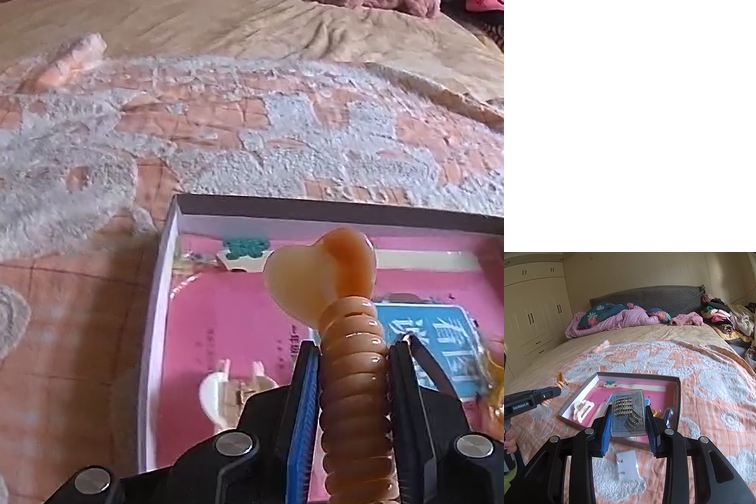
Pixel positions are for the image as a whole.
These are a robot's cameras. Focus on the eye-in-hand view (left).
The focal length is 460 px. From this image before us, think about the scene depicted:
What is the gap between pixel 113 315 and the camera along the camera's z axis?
0.973 feet

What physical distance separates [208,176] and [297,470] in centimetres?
37.3

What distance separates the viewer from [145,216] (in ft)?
1.230

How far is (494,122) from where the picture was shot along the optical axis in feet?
2.065

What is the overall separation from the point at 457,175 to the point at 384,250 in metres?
0.200

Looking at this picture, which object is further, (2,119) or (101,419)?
(2,119)

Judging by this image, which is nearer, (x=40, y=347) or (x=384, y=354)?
(x=384, y=354)

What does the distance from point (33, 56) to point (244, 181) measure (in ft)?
1.553

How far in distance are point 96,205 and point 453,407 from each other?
352 millimetres

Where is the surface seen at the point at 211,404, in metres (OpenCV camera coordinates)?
(-0.022, 0.073, 0.216)

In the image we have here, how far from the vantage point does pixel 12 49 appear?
73.7 cm

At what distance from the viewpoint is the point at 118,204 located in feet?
1.262

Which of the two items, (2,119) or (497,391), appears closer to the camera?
(497,391)

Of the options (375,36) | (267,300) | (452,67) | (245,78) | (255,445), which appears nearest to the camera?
(255,445)

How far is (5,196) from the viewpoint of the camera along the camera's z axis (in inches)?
15.26

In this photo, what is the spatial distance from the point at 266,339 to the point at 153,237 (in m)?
0.125

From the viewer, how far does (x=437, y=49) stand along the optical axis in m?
1.007

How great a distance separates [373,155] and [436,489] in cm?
45.0

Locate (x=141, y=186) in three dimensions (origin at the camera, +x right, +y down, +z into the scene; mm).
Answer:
(-100, -57, 406)

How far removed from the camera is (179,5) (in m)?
1.035

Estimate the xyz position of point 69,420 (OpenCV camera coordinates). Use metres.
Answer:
(-0.108, 0.093, 0.238)

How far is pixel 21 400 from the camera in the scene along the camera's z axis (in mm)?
243

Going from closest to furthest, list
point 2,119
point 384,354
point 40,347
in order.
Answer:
point 384,354 < point 40,347 < point 2,119
